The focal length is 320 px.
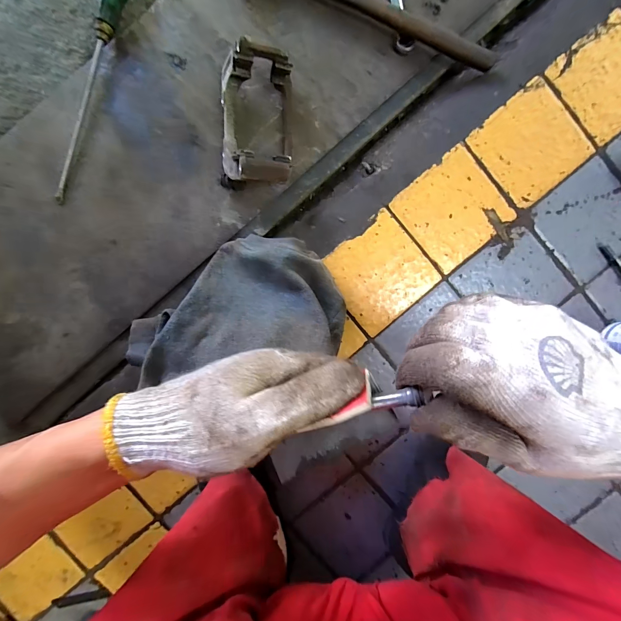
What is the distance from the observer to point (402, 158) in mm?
507

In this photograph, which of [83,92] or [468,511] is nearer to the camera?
[468,511]

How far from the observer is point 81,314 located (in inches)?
20.58

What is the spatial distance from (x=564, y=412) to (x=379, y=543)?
20.37 inches

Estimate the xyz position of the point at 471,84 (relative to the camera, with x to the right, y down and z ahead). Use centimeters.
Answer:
(25.8, -36.3, 51.3)

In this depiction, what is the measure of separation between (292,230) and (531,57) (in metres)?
0.460

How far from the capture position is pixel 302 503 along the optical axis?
529 mm

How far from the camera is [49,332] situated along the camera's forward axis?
1.708ft

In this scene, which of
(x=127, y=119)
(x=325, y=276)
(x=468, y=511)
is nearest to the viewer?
(x=468, y=511)

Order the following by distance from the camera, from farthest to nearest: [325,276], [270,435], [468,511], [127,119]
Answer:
[127,119] → [325,276] → [468,511] → [270,435]

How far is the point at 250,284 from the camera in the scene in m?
0.457

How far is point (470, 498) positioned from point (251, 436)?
0.311 m

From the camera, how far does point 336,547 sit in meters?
0.551

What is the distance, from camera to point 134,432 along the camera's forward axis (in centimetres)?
18.2

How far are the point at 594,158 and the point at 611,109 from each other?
0.253ft

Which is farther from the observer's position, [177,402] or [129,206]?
[129,206]

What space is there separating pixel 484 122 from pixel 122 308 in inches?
25.45

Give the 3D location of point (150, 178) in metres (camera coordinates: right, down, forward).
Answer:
(-0.260, -0.214, 0.518)

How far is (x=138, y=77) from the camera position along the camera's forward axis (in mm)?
516

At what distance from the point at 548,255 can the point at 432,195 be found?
0.211m

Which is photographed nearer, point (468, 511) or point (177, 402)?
point (177, 402)

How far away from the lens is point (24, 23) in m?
0.503

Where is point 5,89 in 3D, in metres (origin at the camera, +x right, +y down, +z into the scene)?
(-0.488, -0.354, 0.512)
